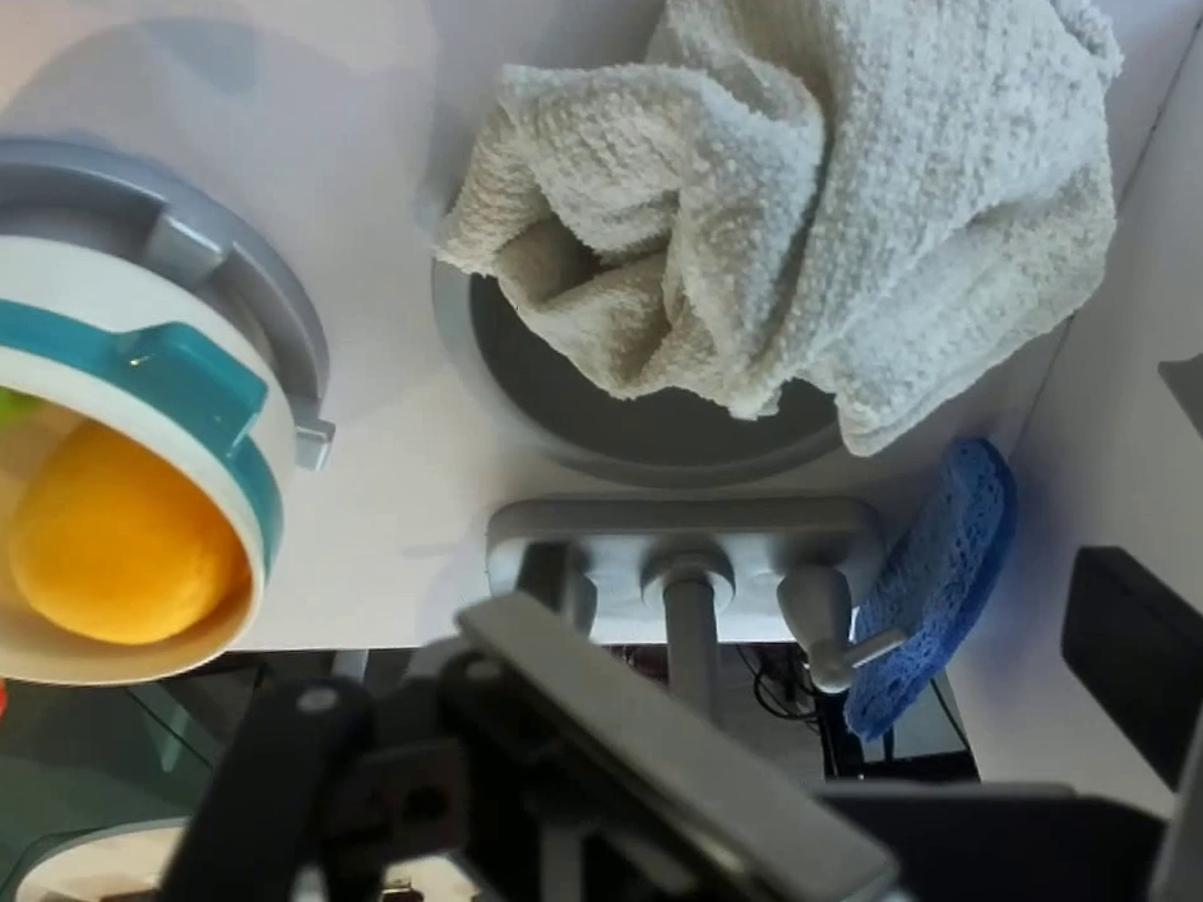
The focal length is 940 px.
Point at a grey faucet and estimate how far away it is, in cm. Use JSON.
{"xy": [693, 620], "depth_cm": 35.5}
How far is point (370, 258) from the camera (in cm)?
28.2
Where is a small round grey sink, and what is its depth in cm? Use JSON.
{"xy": [643, 430], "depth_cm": 33.4}
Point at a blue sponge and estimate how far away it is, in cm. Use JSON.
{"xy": [937, 582], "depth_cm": 32.1}
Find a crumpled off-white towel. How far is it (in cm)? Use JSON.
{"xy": [845, 200], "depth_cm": 17.5}
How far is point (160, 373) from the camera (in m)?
0.215
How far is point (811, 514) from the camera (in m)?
0.358
